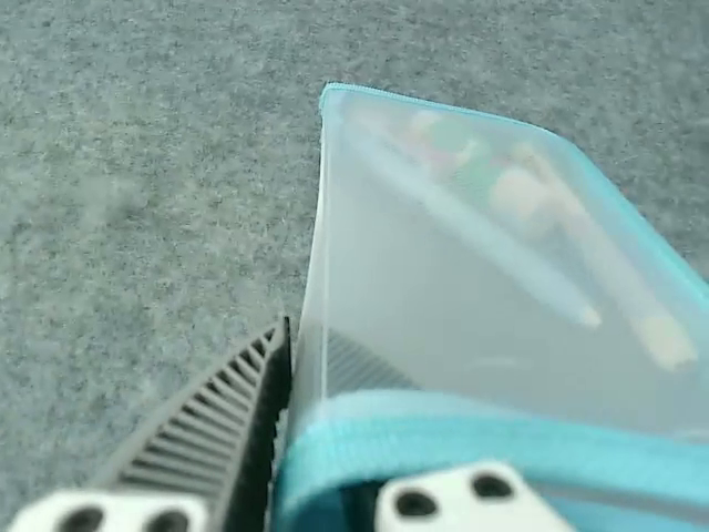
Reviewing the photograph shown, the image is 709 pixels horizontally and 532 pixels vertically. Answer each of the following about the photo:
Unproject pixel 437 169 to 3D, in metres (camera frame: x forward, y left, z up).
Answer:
(0.228, -0.038, 0.045)

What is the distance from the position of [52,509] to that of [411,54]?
27.9 cm

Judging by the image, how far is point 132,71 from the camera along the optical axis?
0.885 feet

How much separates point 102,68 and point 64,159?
60 mm

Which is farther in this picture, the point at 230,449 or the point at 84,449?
the point at 84,449

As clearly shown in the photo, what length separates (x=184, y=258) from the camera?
22.5 cm

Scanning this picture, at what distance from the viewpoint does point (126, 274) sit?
0.721 ft

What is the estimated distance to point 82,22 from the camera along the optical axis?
28.3cm

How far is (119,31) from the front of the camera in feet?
0.923

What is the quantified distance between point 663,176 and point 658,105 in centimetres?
5.0

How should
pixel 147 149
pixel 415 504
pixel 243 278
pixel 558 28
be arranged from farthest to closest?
pixel 558 28 > pixel 147 149 > pixel 243 278 > pixel 415 504

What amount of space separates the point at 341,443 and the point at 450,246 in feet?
0.425

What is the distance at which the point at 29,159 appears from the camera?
0.242 m

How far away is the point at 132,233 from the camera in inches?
8.99

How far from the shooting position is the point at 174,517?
0.070 m

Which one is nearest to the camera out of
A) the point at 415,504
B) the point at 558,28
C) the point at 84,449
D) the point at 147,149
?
the point at 415,504

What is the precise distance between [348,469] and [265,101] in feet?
0.736

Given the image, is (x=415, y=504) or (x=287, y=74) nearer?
(x=415, y=504)

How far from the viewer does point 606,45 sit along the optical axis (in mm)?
301

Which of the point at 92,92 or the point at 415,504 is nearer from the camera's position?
the point at 415,504

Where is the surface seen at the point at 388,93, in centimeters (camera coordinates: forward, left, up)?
(26.8, -1.9, 9.3)

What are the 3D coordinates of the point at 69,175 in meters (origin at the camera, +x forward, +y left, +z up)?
(0.239, 0.135, 0.044)

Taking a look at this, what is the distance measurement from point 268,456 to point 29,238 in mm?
184
